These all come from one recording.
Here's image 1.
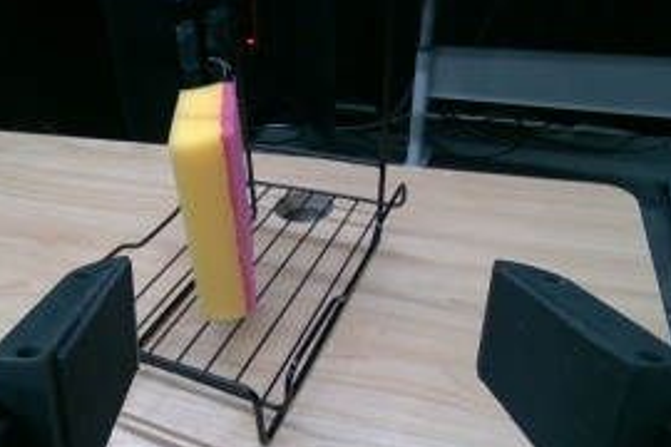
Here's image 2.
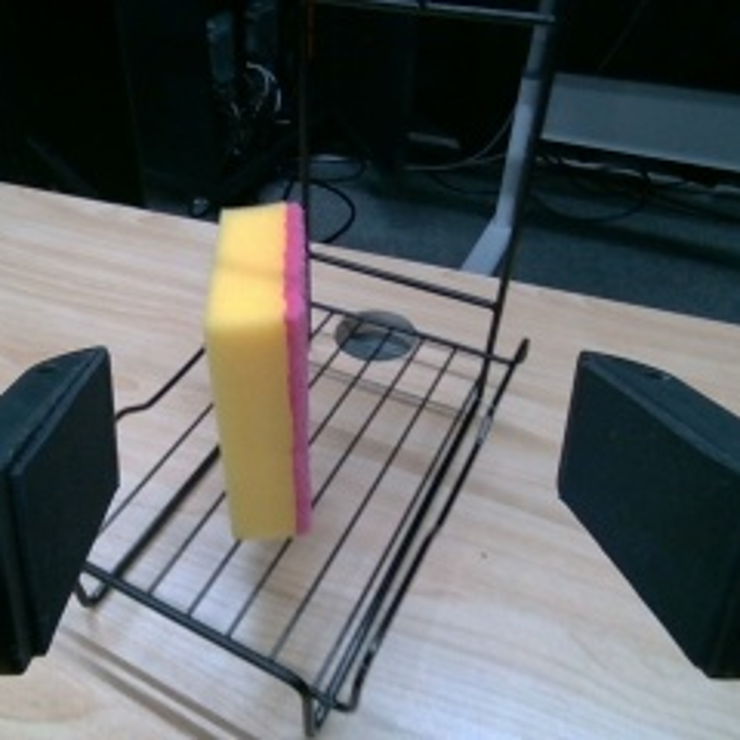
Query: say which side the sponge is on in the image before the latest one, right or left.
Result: left
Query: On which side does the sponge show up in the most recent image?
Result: left
